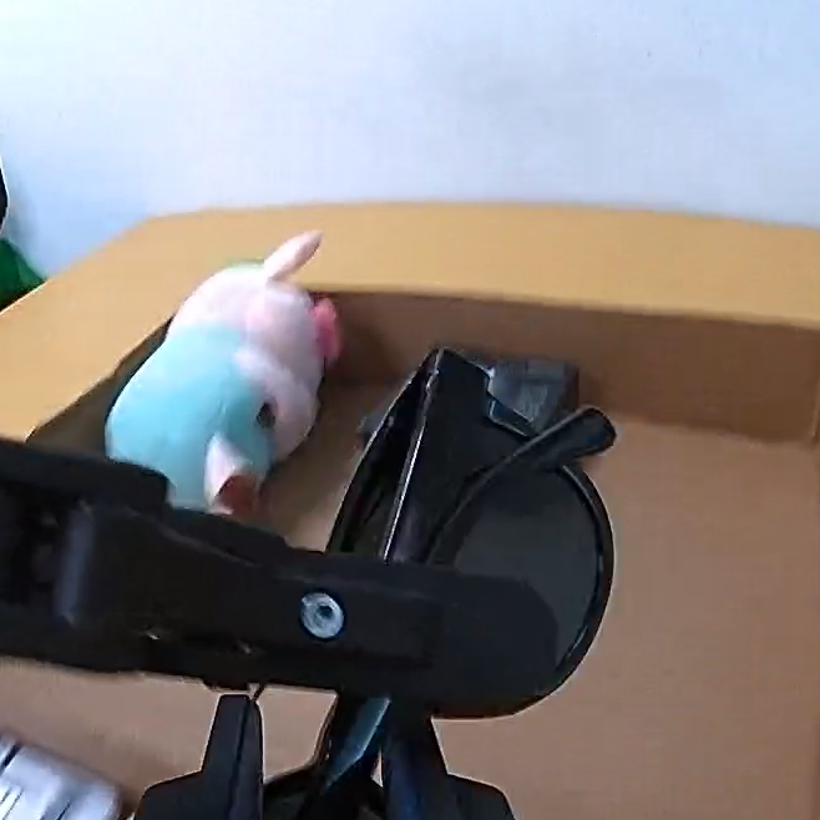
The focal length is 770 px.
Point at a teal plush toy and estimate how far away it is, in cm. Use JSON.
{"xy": [223, 398], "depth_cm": 40.9}
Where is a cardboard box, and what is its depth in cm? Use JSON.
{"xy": [722, 752], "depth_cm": 27.8}
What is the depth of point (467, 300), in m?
0.466
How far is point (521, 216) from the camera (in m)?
0.848
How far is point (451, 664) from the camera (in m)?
0.101
